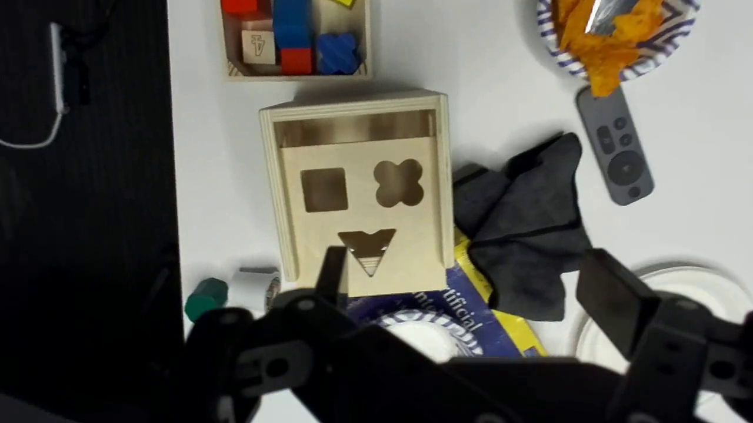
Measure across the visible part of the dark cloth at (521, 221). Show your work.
Real span ≈ 17.4 cm
Endpoints: (515, 155), (531, 320)
Apparent span = √((531 − 515)² + (320 − 155)²) = 166 px
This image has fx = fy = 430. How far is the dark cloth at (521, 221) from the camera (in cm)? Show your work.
Distance from the camera = focal length × real span ÷ apparent span = 430 × 17.4 ÷ 166 = 45.1 cm
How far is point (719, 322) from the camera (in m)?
0.115
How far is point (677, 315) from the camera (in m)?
0.111
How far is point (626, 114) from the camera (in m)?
0.432
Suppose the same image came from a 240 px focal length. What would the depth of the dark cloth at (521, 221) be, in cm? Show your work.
Distance from the camera = focal length × real span ÷ apparent span = 240 × 17.4 ÷ 166 = 25.2 cm
